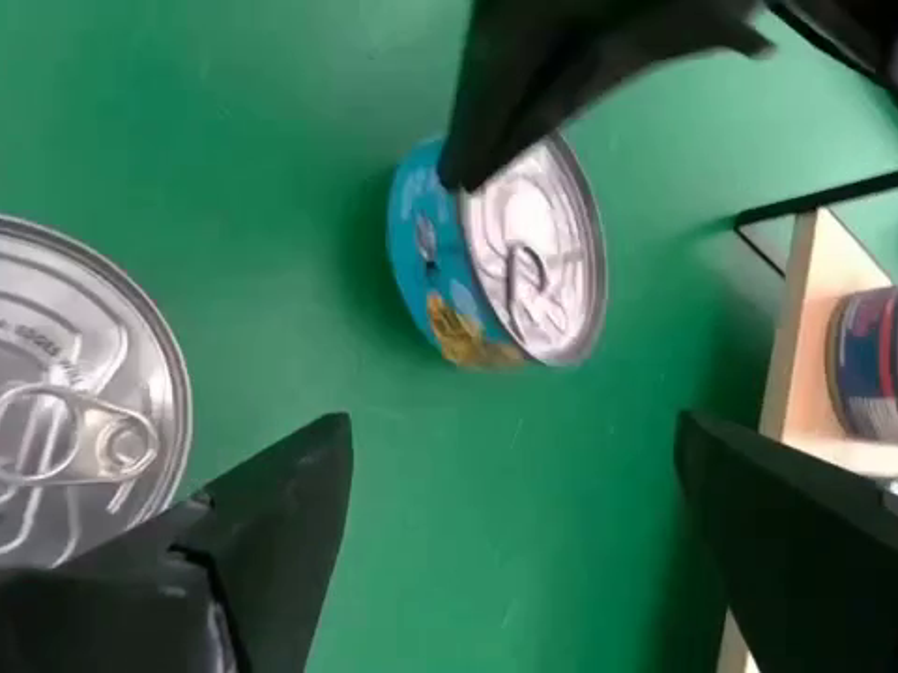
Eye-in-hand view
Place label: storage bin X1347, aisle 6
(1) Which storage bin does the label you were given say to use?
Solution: The label says to use storage bin X1347.
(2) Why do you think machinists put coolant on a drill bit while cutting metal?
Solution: Coolant carries away heat and reduces friction, so the bit stays sharp for longer.
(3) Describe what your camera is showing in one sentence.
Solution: Dark gripper fingers reach over a green surface with a blue can lying tilted near the middle, a larger silver-topped can at the left and a wooden box holding another can at the right.
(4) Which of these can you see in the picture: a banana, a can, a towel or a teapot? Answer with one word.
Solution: Can
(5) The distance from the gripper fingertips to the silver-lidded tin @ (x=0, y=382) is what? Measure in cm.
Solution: 11.0
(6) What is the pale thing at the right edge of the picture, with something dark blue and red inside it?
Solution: A light wooden box
